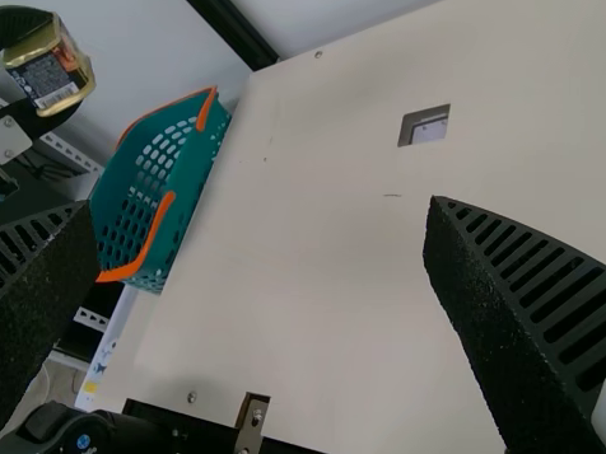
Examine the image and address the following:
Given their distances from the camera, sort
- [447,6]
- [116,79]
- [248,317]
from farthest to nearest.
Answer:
[116,79] > [447,6] > [248,317]

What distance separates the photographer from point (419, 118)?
61.2cm

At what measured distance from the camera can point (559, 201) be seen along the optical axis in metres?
0.454

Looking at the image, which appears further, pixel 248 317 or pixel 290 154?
pixel 290 154

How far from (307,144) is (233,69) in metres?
0.387

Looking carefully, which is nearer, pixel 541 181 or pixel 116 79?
pixel 541 181

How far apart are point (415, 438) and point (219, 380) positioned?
10.20 inches

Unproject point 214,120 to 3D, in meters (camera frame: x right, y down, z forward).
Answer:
(-0.154, -0.187, 0.866)

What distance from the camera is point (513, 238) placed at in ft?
0.310

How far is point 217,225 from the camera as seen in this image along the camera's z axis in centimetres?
76.1

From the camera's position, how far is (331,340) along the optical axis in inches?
20.89

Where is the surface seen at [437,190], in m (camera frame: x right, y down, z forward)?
(0.145, -0.040, 0.542)

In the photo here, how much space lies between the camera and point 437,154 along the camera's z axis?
567 mm

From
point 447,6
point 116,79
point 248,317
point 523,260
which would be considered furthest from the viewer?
point 116,79

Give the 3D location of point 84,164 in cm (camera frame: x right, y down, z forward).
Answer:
(-60.3, -17.3, 135.9)

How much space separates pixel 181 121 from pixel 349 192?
1.709 feet

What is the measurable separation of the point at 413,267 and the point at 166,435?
360 mm

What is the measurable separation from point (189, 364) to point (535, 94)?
518 millimetres

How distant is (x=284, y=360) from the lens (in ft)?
1.821

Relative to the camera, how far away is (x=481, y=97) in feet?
1.867

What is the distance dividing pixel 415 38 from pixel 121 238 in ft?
2.114

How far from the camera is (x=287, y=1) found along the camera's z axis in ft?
2.717

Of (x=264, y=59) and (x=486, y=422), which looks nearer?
(x=486, y=422)
